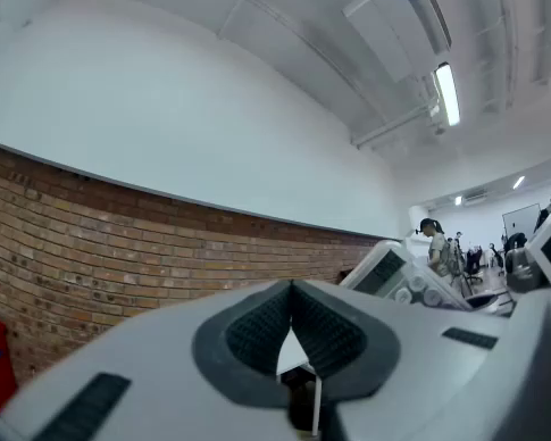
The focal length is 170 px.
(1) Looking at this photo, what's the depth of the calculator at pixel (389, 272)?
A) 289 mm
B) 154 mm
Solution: B) 154 mm
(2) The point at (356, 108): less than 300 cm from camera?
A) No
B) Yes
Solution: B) Yes
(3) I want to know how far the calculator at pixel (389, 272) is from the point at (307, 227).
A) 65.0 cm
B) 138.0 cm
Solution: B) 138.0 cm
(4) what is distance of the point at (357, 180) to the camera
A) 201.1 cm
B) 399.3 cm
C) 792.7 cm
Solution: A) 201.1 cm
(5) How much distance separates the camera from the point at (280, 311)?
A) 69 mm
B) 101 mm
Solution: B) 101 mm
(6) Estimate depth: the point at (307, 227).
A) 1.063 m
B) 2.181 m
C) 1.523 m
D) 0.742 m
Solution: C) 1.523 m
